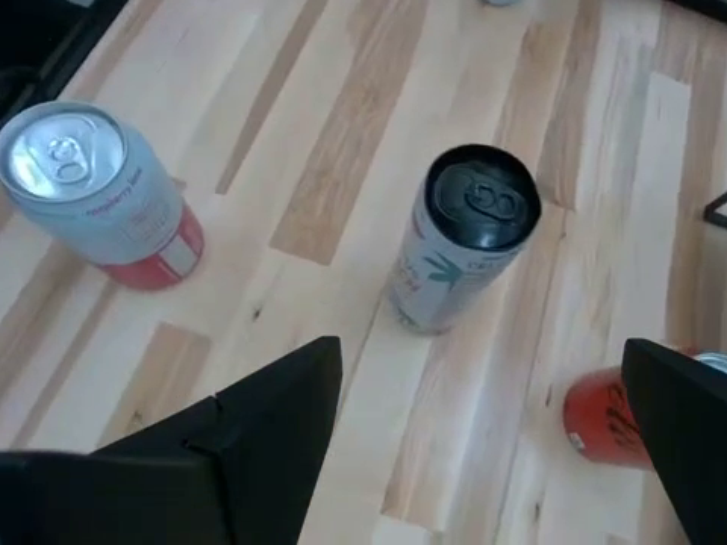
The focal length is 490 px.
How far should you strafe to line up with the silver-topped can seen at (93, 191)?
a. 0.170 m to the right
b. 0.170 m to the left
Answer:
b
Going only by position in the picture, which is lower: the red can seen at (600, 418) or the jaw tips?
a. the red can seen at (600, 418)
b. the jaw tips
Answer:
a
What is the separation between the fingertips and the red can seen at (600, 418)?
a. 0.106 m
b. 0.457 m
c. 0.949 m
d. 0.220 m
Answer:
d
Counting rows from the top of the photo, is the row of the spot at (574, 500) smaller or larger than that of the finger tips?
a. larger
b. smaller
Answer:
a
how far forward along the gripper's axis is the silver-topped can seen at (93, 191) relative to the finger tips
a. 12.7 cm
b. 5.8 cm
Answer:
a
